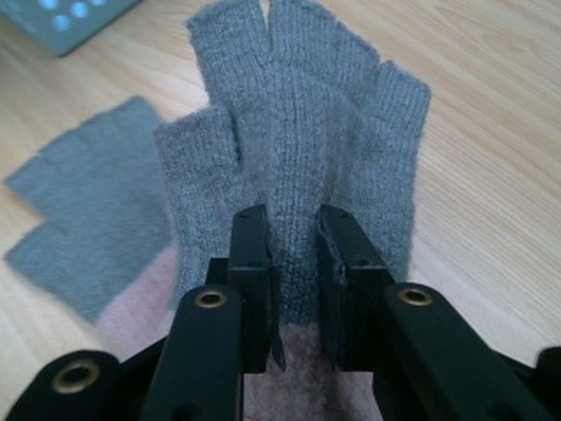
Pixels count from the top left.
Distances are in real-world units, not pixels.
How far is the point at (90, 318) located from the point at (514, 255)?
Answer:
21.9 centimeters
depth check: the point at (21, 79) vs the point at (90, 318), which is farther
Answer:
The point at (21, 79)
Tell me the distance from the viewpoint to the point at (130, 167).
Answer:
20.8 centimeters
What depth does the camera see the point at (137, 241) at?
Answer:
19.0 centimeters
